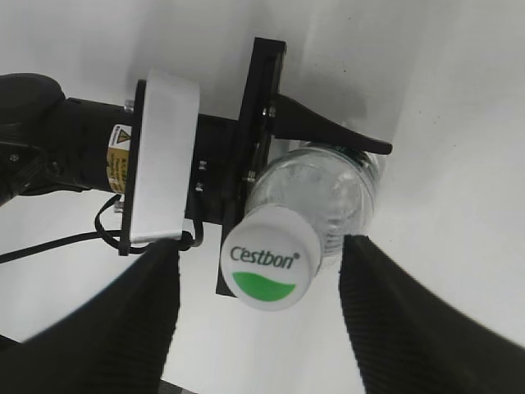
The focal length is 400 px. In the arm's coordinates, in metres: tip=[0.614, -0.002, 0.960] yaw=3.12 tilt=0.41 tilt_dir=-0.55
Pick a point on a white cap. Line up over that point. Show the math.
White cap: at (271, 254)
Going straight down, the gripper lands at: (260, 266)
Gap right in the image ≈ 0.005 m
Gap up in the image ≈ 0.006 m
Image right, in the arm's axes = (cos(yaw), sin(yaw)) = (cos(3.12), sin(3.12)) = (-1.000, 0.022)
Image up, in the arm's axes = (-sin(yaw), cos(yaw)) = (-0.022, -1.000)
Move = gap right · image right + gap up · image up = 0.005 · (-1.000, 0.022) + 0.006 · (-0.022, -1.000) = (-0.005, -0.006) m
New position = tip + move = (0.614, -0.002) + (-0.005, -0.006) = (0.609, -0.008) m
Length of the move = √((-0.005)² + (-0.006)²) = 0.008 m
Lined up already (within 0.02 m)? 0.008 < 0.02, so yes
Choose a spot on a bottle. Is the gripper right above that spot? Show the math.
Bottle: at (312, 197)
Going straight down, the gripper lands at: (260, 266)
Gap right in the image ≈ 0.004 m
Gap up in the image ≈ 0.008 m
Image right, in the arm's axes = (cos(yaw), sin(yaw)) = (cos(3.12), sin(3.12)) = (-1.000, 0.022)
Image up, in the arm's axes = (-sin(yaw), cos(yaw)) = (-0.022, -1.000)
Move = gap right · image right + gap up · image up = 0.004 · (-1.000, 0.022) + 0.008 · (-0.022, -1.000) = (-0.004, -0.008) m
New position = tip + move = (0.614, -0.002) + (-0.004, -0.008) = (0.610, -0.010) m
Length of the move = √((-0.004)² + (-0.008)²) = 0.009 m
Lined up (within 0.02 m)? 0.009 < 0.02, so yes
